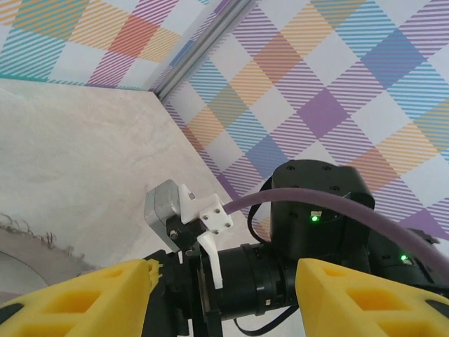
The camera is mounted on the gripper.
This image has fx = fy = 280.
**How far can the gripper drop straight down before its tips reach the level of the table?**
277 millimetres

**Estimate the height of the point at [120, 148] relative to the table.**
0 millimetres

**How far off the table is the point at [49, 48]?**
57 millimetres

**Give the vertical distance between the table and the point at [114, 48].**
88 millimetres

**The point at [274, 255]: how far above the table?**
226 millimetres

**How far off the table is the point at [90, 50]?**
71 millimetres

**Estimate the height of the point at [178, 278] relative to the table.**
174 millimetres

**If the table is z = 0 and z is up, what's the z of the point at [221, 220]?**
241 millimetres

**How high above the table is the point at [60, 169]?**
0 millimetres

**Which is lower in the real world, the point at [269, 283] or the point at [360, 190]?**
the point at [269, 283]

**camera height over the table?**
337 millimetres

